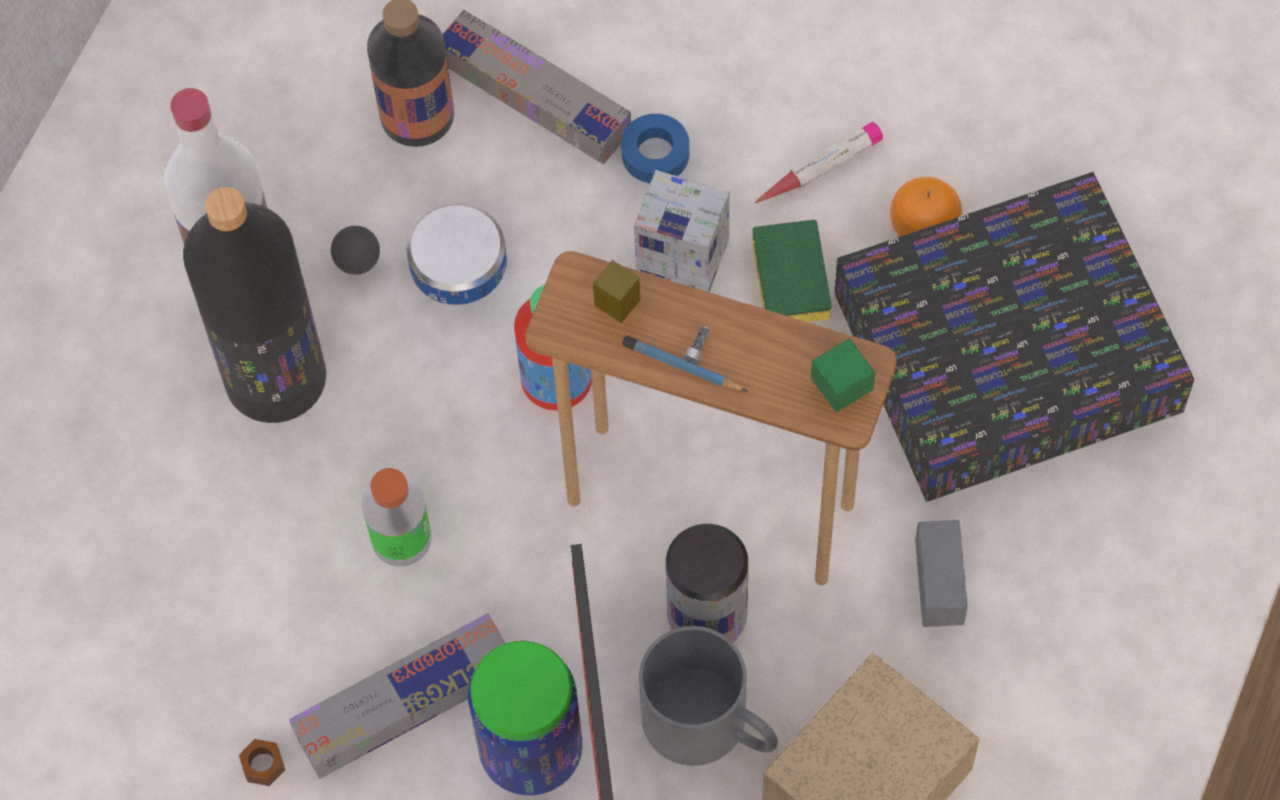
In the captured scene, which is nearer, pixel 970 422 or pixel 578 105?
pixel 970 422

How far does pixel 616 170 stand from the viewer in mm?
2785

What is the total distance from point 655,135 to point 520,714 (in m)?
0.613

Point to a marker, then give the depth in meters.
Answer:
(826, 160), 2.764 meters

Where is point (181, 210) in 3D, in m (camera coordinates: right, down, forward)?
(-0.373, -0.154, 2.569)

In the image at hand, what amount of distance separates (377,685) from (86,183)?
559 millimetres

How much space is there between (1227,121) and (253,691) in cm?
98.8

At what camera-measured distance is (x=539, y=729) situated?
241.6 centimetres

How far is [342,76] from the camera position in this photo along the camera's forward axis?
283.1 centimetres

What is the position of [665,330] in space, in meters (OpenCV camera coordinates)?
(0.019, -0.052, 2.383)

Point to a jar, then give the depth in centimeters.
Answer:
(526, 718), 241.9 centimeters

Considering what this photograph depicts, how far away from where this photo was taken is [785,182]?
2.758 m

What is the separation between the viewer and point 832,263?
2.742 meters

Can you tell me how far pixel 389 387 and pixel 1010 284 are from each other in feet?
1.754

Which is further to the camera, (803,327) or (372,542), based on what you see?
(372,542)

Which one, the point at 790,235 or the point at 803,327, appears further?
the point at 790,235

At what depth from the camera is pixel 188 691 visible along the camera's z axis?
8.494 feet

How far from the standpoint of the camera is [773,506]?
104.22 inches

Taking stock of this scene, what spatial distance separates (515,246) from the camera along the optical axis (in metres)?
2.755
